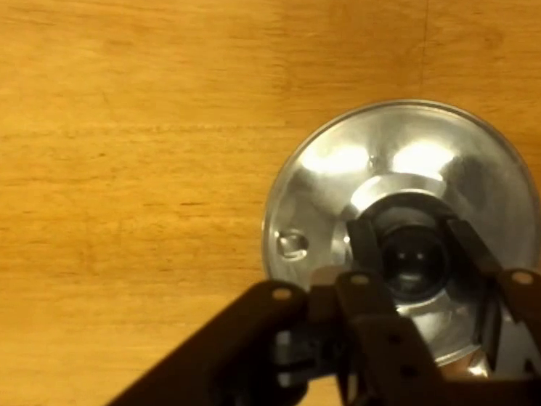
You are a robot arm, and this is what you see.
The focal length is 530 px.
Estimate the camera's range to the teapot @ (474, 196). Roughly 16.9 centimeters from the viewpoint.
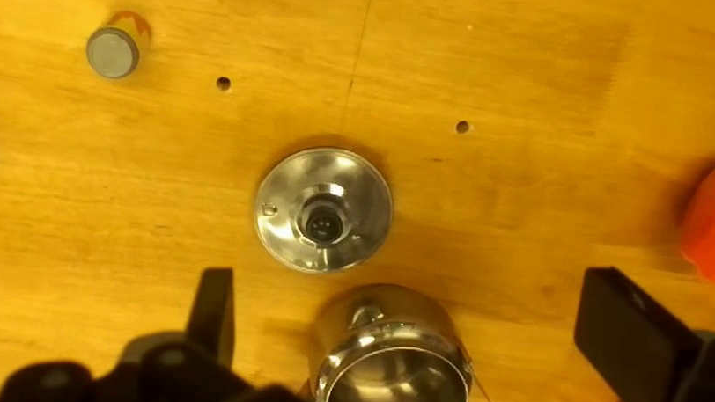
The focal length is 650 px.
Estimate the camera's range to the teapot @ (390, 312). Roughly 44.6 centimeters from the viewpoint.
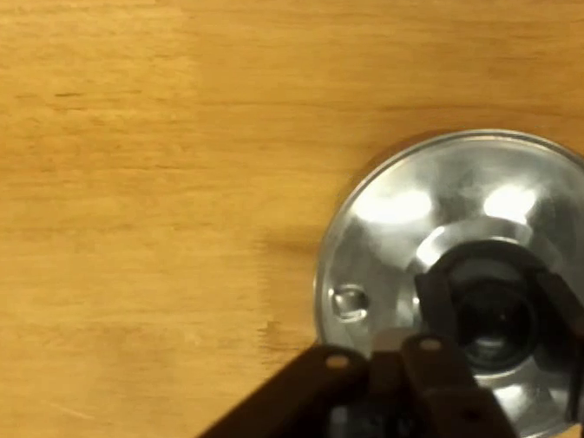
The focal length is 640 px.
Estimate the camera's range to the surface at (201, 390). Roughly 35.5 centimeters from the viewpoint.
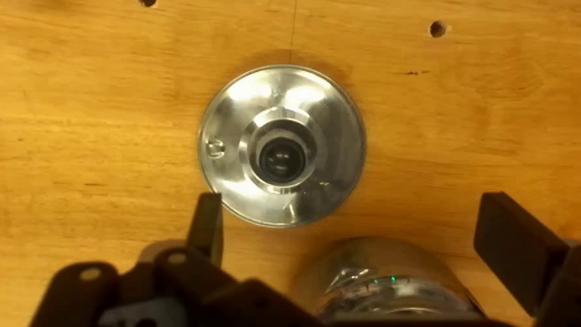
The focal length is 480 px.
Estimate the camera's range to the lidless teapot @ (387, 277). Roughly 24.5 centimeters from the viewpoint.
